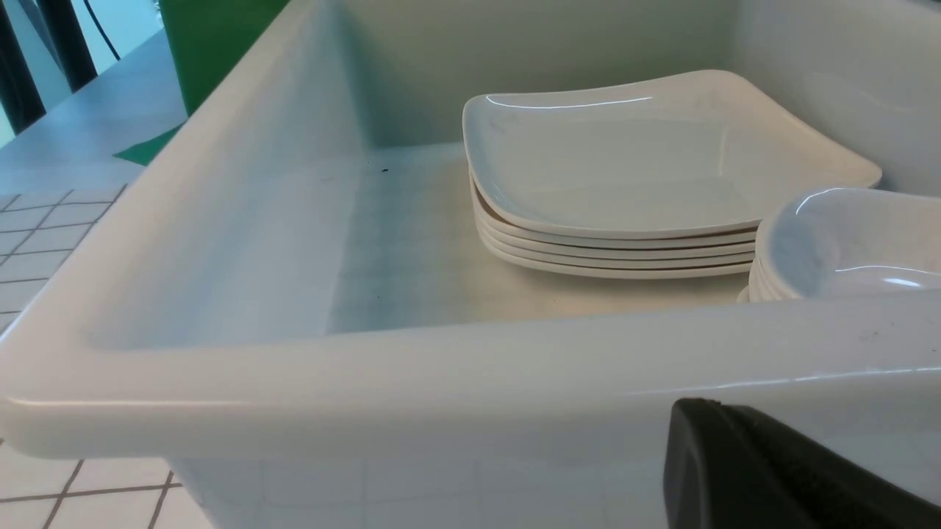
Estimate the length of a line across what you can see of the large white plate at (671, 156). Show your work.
True size ~ 23.0 cm
Edges: (475, 178), (829, 138)
Apparent size = sqrt((829 - 475)**2 + (178 - 138)**2) = 356 px
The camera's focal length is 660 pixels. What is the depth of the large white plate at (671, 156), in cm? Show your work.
Distance = focal length * true size / apparent size = 660 * 23.0 / 356 = 42.6 cm
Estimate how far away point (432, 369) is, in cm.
15.2
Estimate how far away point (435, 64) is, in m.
0.578
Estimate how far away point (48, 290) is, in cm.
19.7
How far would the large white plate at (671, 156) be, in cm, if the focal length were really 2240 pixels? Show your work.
Distance = focal length * true size / apparent size = 2240 * 23.0 / 356 = 144.7 cm
